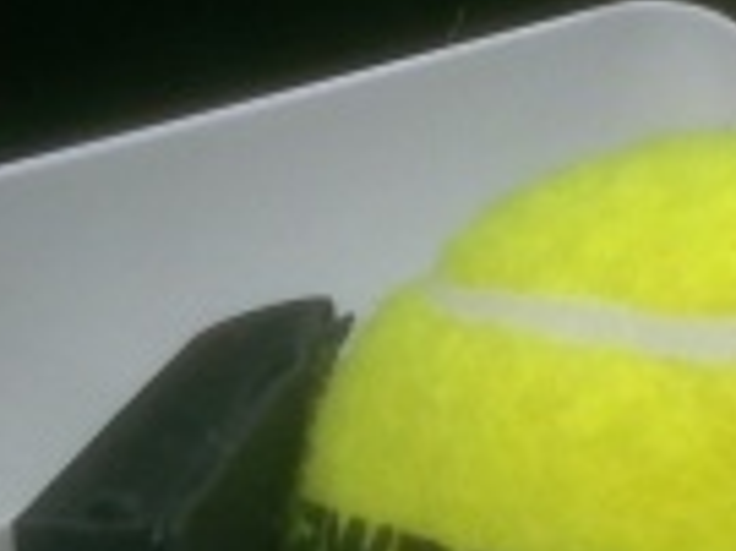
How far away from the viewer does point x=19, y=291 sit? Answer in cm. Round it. about 26cm
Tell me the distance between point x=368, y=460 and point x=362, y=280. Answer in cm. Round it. about 22cm
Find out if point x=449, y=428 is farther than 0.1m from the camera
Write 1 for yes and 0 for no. 0
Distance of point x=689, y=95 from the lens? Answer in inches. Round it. about 12in
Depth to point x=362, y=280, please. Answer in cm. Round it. about 30cm
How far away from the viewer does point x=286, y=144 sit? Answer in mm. about 271mm
